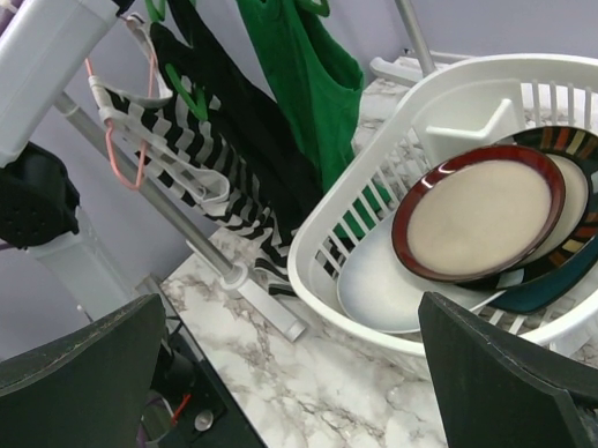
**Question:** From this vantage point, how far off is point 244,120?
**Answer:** Depth: 568 millimeters.

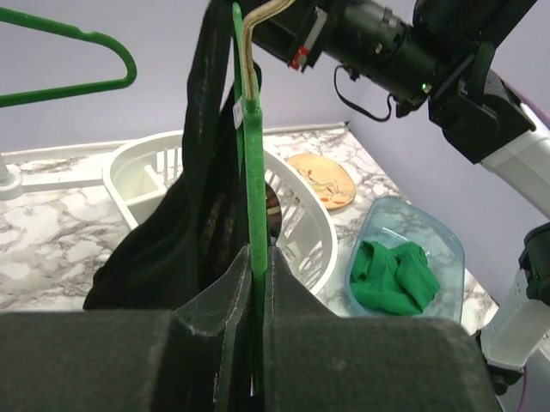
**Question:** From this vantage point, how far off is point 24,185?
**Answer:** Depth: 646 millimeters.

